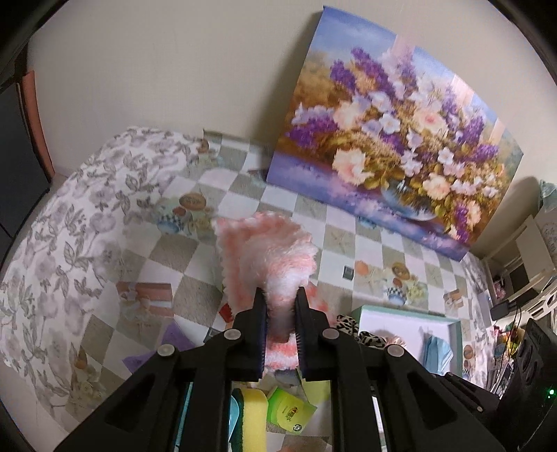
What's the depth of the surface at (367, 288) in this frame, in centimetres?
Close to 35.0 centimetres.
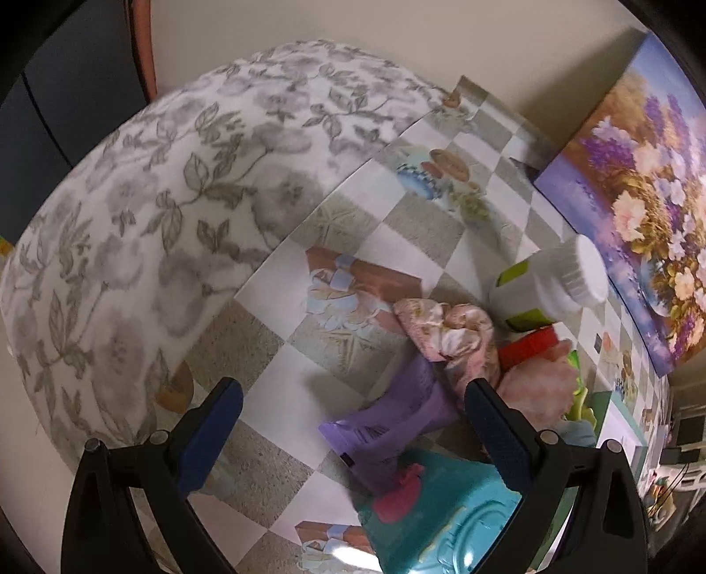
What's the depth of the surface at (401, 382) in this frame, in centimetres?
Close to 17.6 centimetres.
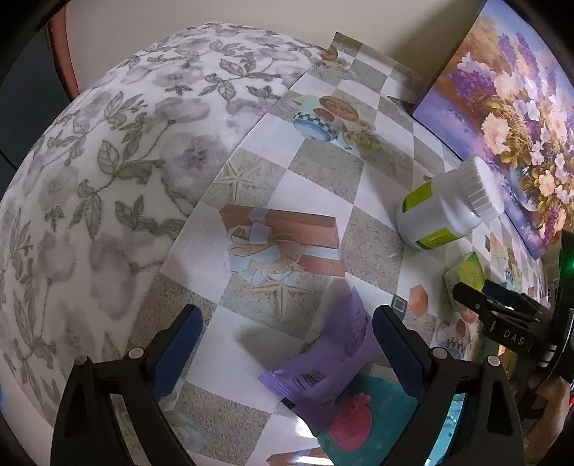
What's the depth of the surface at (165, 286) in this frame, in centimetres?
Close to 13.6 centimetres.
